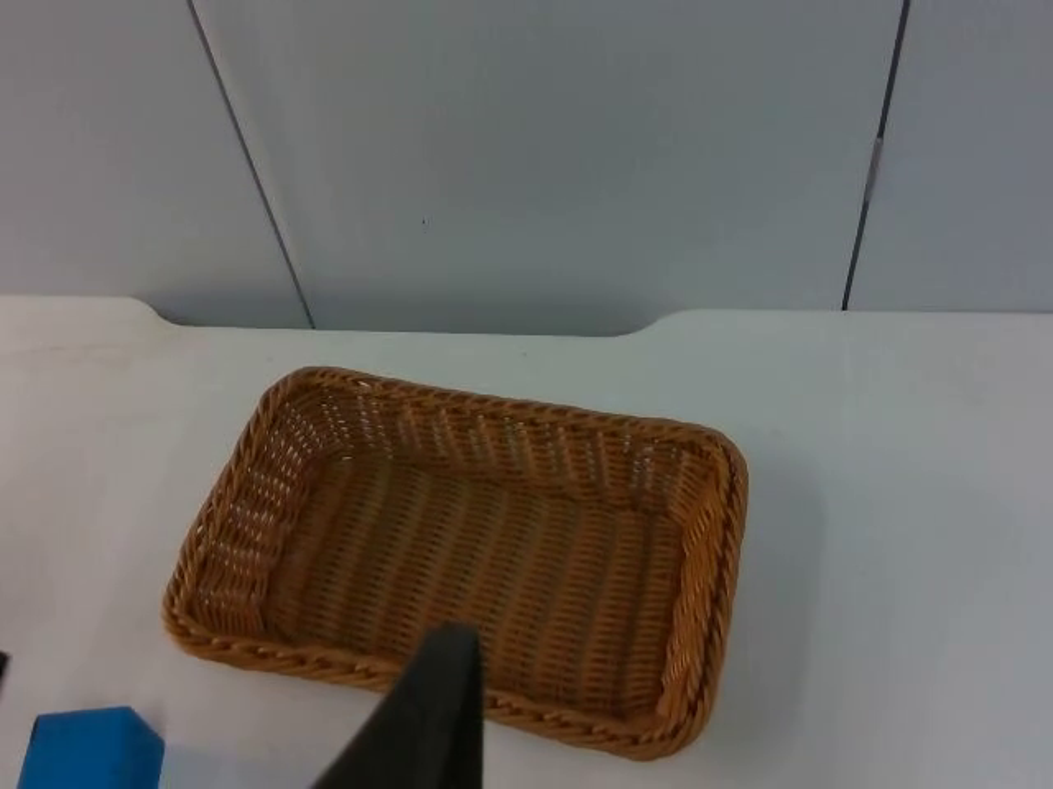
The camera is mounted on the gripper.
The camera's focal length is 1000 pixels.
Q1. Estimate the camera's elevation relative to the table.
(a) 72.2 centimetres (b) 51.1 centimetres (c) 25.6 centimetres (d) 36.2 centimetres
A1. (b)

